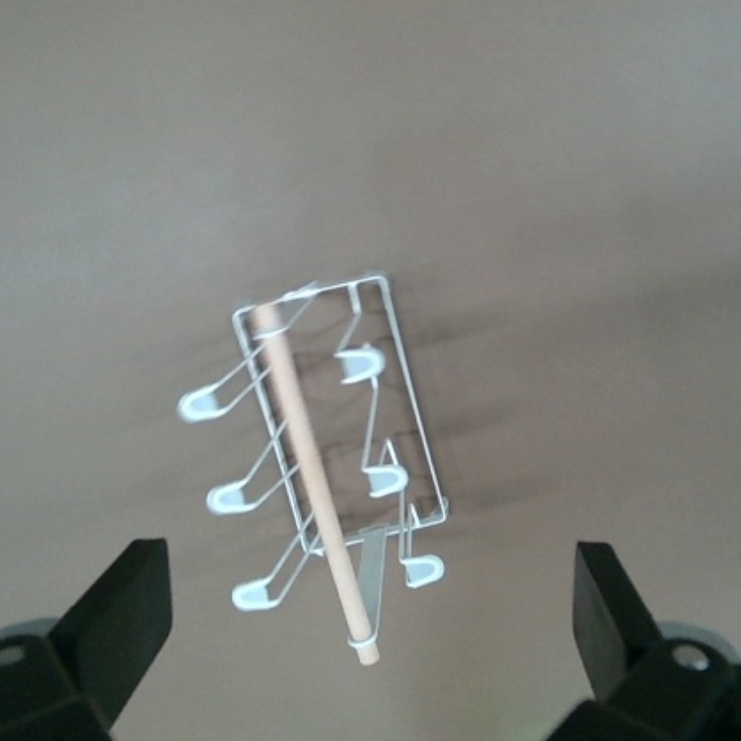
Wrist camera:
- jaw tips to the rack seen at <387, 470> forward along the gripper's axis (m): 0.279
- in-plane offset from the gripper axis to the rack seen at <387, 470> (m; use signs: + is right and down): (-0.008, 0.058)
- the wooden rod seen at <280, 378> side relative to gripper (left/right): left
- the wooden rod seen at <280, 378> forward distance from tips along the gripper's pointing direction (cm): 25.7
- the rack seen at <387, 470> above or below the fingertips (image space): above
